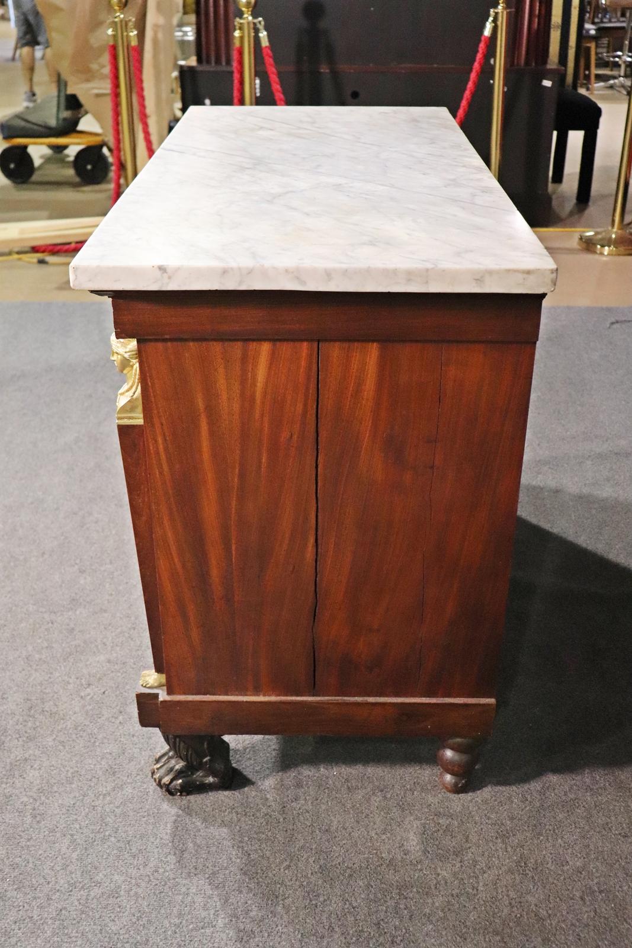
From the point at [592, 500] to the mahogany commode seen at [322, 425] it is 4.1 feet.
From the point at [41, 703] to the point at [532, 618] it is 3.5 feet.
For the mahogany commode versus the point at [41, 703], the deeper object is the point at [41, 703].
The point at [305, 580] has a depth from the camera of 8.7 feet.
From where the picture was taken, the point at [532, 618] is about 10.6 feet away.
From the look of it, the point at [592, 500] is 11.8 feet from the camera.
